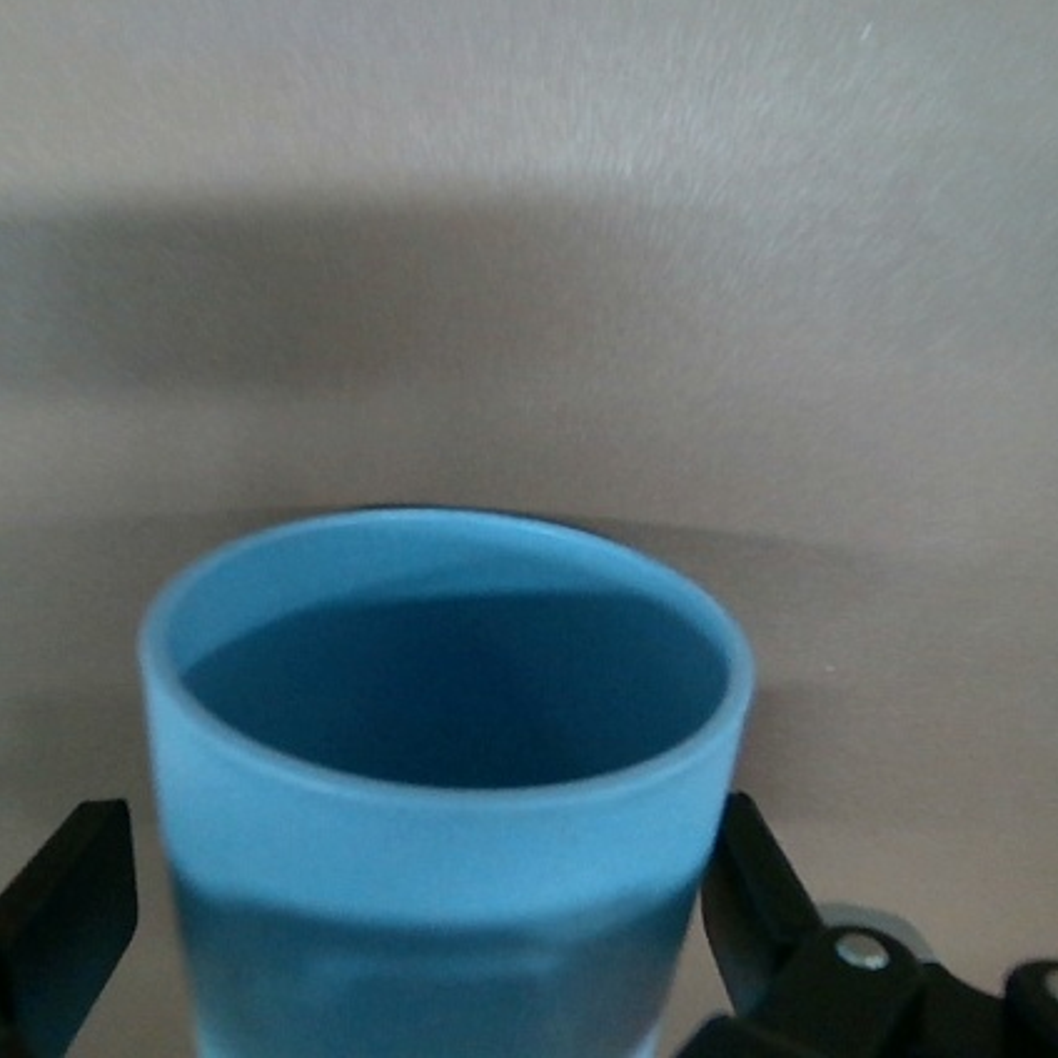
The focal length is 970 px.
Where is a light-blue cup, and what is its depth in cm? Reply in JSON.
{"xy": [445, 732], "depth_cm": 16.5}
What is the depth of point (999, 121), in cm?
14.3
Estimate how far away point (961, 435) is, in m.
0.155
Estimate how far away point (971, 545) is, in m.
0.159
